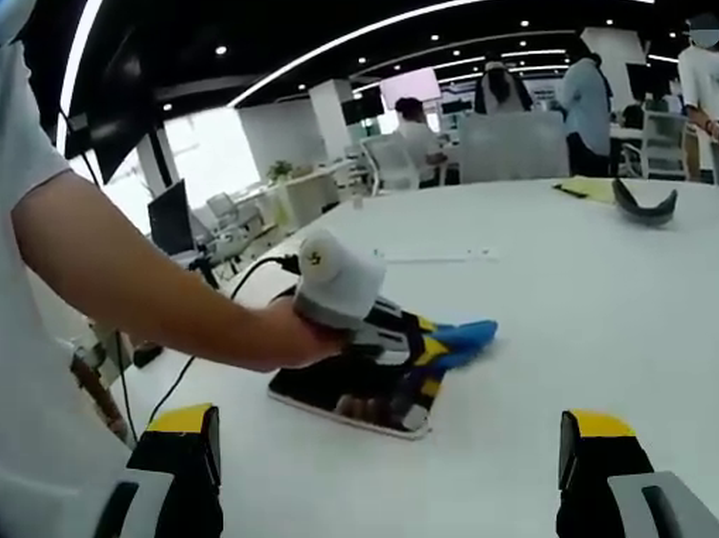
<question>Does the point at (246, 462) appear closer to the camera than the point at (533, 270) in this picture? True or false?</question>
<answer>true</answer>
<question>I want to know how far the point at (352, 165) is from the camera. (in m) Leave out the unit.</question>
<answer>4.45</answer>
<question>Could you estimate how much farther the point at (328, 127) is from the camera than the point at (262, 85)? (in m) Leave out the unit.</question>
<answer>1.42</answer>
<question>Along the viewing direction, how far away is the point at (341, 95)? (in m) Leave out the unit.</question>
<answer>5.33</answer>
